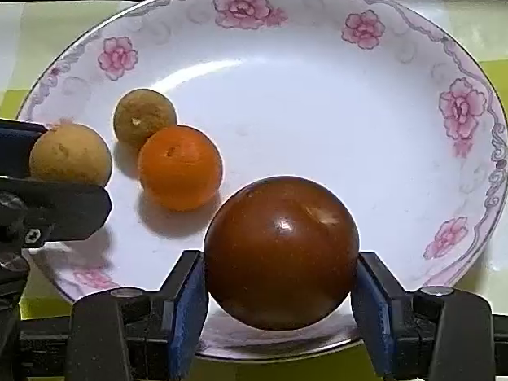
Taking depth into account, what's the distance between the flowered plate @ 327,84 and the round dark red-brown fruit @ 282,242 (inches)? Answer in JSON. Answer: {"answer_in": 5.3}
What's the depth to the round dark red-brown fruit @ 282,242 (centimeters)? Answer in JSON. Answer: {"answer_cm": 13.5}
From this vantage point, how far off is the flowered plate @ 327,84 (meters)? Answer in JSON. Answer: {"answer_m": 0.261}
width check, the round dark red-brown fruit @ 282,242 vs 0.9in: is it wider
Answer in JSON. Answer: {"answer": true}
